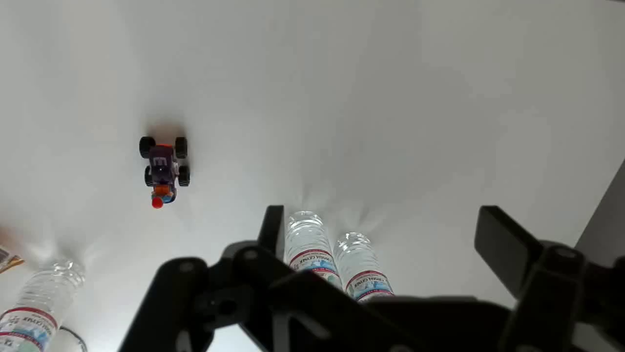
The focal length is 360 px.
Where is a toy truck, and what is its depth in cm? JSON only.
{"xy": [161, 164], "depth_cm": 43.4}
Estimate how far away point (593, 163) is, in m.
0.595
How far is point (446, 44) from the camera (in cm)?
46.4
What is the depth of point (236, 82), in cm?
44.6
